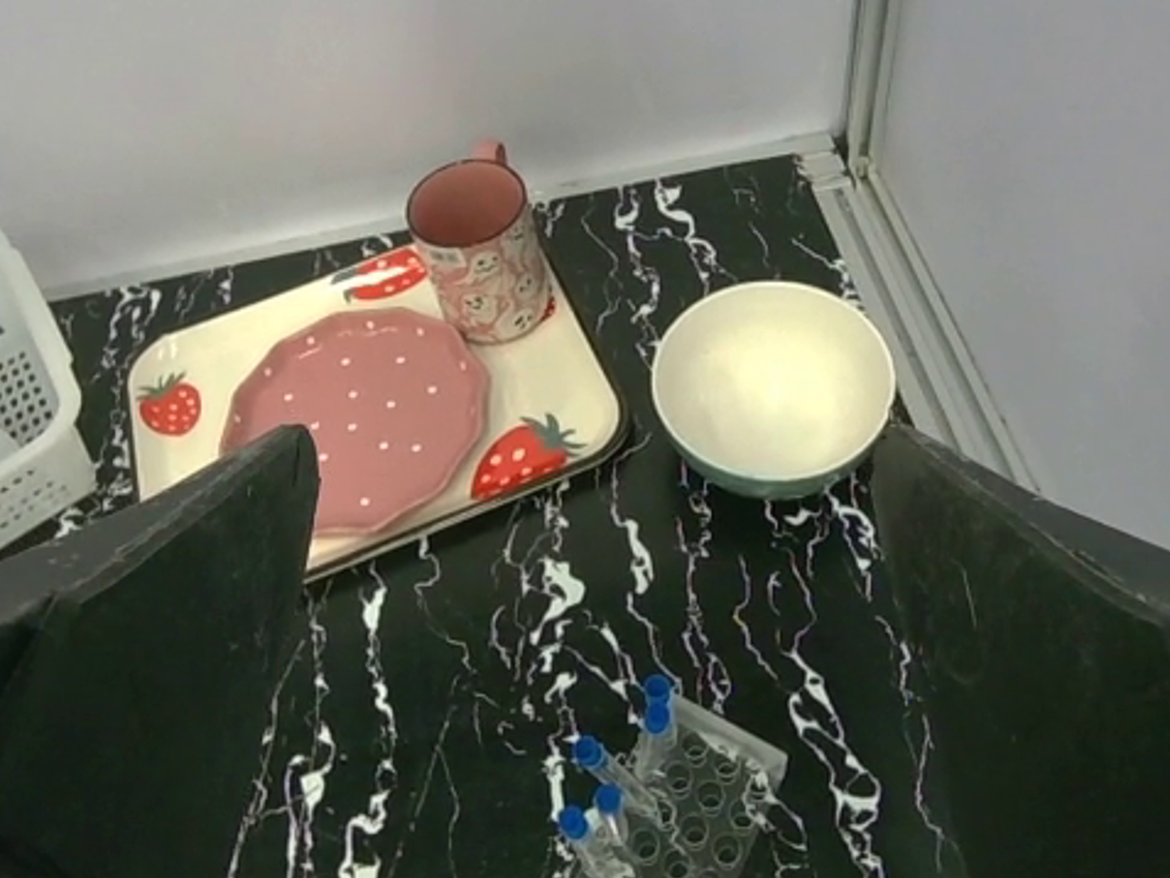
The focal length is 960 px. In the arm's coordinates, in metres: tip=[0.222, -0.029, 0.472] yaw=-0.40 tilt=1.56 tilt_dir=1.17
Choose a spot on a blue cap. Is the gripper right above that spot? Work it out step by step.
Blue cap: at (575, 825)
Where the gripper would land: below the image
Offset right in the image: about -0.059 m
Offset up in the image: about 0.025 m
Image right, in the arm's axes = (cos(yaw), sin(yaw)) = (cos(-0.40), sin(-0.40)) = (0.921, -0.389)
Image up, in the arm's axes = (-sin(yaw), cos(yaw)) = (0.389, 0.921)
Move = offset right * image right + offset up * image up = -0.059 * (0.921, -0.389) + 0.025 * (0.389, 0.921) = (-0.045, 0.046) m
Goal = tip + move = (0.222, -0.029) + (-0.045, 0.046) = (0.177, 0.017) m
Distance to move = sqrt((-0.045)^2 + 0.046^2) = 0.064 m
Lined up (within 0.02 m)? 0.064 >= 0.02, so no
